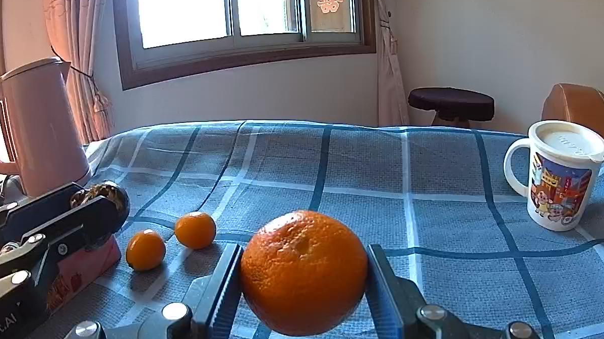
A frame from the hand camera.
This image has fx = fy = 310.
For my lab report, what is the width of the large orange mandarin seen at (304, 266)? 4 cm
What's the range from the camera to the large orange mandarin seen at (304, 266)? 9 cm
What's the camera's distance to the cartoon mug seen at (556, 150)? 22 cm
